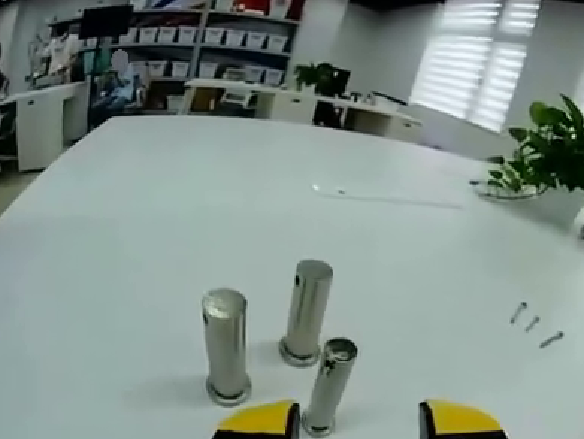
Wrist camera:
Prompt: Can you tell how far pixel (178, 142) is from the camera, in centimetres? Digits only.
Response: 59.6

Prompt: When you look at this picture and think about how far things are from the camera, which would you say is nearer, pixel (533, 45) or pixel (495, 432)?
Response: pixel (495, 432)

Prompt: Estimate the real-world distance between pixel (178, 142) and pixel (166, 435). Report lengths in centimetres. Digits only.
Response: 56.3

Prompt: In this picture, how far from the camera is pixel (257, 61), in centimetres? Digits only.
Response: 458.8

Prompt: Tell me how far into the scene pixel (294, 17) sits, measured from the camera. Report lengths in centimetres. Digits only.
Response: 441.5

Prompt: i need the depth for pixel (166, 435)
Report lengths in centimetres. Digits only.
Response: 12.3

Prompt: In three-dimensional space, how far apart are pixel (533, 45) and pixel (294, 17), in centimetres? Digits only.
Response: 360.7

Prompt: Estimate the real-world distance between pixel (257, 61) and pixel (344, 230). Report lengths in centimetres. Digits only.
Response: 497.4

